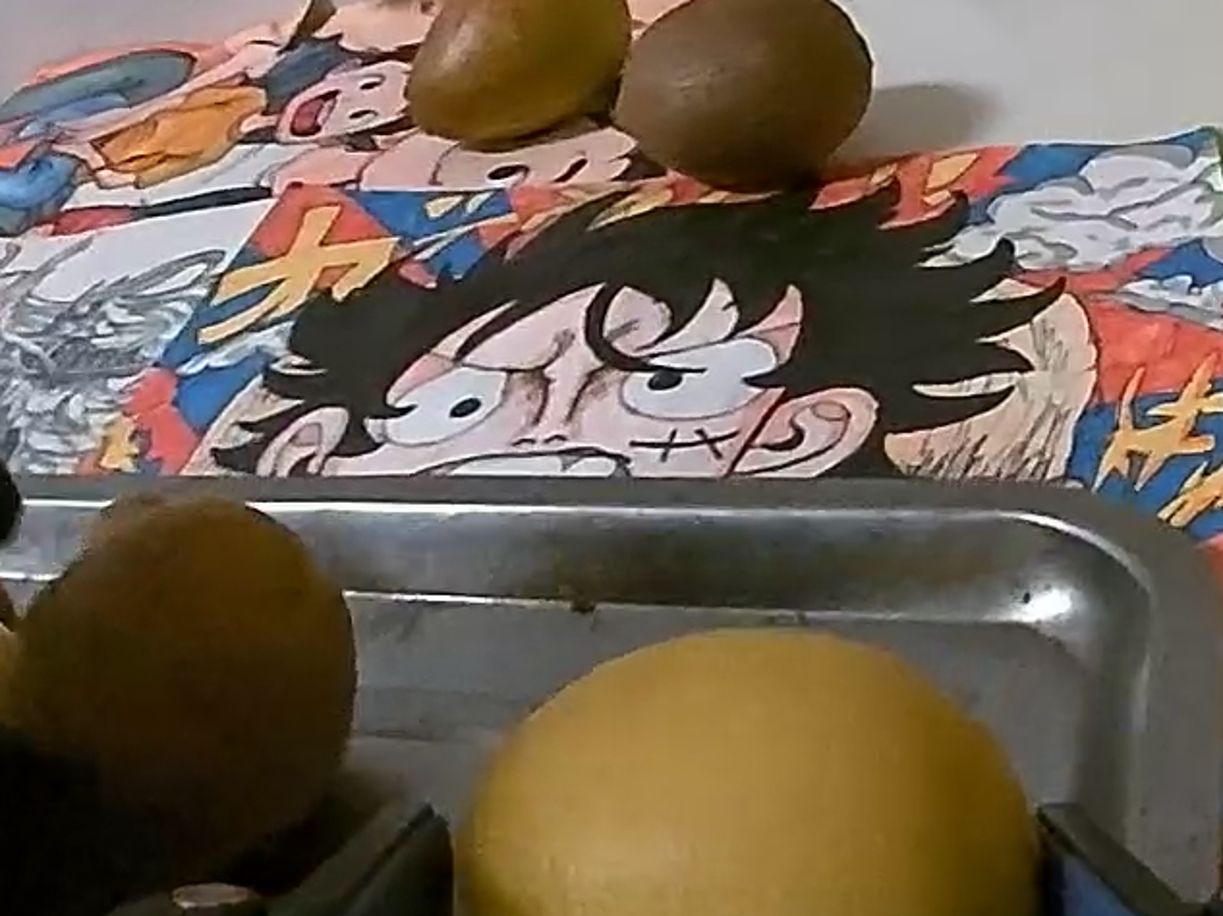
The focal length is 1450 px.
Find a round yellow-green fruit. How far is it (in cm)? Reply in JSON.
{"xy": [742, 868], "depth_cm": 11.3}
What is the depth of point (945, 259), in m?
0.319
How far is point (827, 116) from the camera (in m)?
0.348
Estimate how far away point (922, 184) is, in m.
0.349
